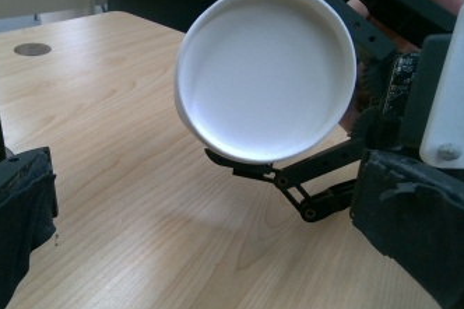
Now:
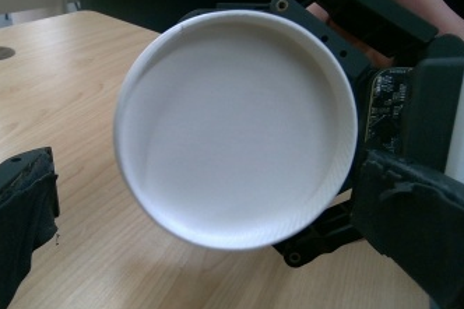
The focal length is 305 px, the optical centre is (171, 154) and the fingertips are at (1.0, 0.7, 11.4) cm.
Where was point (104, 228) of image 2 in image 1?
[139, 221]
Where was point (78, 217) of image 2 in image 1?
[114, 209]
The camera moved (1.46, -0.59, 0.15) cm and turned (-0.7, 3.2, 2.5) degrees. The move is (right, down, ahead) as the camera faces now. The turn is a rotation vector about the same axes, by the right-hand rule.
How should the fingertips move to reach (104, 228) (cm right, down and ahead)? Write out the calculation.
Same point in image 1: (139, 221)
Lens distortion: small
Without the rotation = (139, 221) rotated by (0.7, -3.2, -2.5) degrees = (125, 219)
Disparity in x = 125 − 104 = 21 px
Pixels from centre = 125 − 171 = -46 px
Depth = (focal length × move right − pixels from centre × move ahead) ÷ disparity = (305 × 1.46 − (-46) × 0.15) ÷ 21 = (445.3 − (-6.9)) ÷ 21 = 452.2 ÷ 21 = 21.5 cm
Right of the camera = (x − centre x) × depth ÷ focal length = (104 − 171) × 21.5 ÷ 305 = -4.7 cm
Down from the camera = (y − centre y) × depth ÷ focal length = (228 − 154) × 21.5 ÷ 305 = 5.2 cm
From the fingertips = (right, down, depth) − fingertips = (-4.7, 5.2, 21.5) − (1.0, 0.7, 11.4) = (-5.7, 4.5, 10.1) cm
Between the fingers? no
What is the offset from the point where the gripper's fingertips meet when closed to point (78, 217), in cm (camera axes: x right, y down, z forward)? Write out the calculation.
Same point in image 1: (114, 209)
Lens distortion: small
Without the rotation = (114, 209) rotated by (0.7, -3.2, -2.5) degrees = (99, 209)
Disparity in x = 99 − 78 = 21 px
Pixels from centre = 99 − 171 = -72 px
Depth = (focal length × move right − pixels from centre × move ahead) ÷ disparity = (305 × 1.46 − (-72) × 0.15) ÷ 21 = (445.3 − (-10.8)) ÷ 21 = 456.1 ÷ 21 = 21.7 cm
Right of the camera = (x − centre x) × depth ÷ focal length = (78 − 171) × 21.7 ÷ 305 = -6.6 cm
Down from the camera = (y − centre y) × depth ÷ focal length = (217 − 154) × 21.7 ÷ 305 = 4.5 cm
From the fingertips = (right, down, depth) − fingertips = (-6.6, 4.5, 21.7) − (1.0, 0.7, 11.4) = (-7.6, 3.8, 10.3) cm
Between the fingers? no
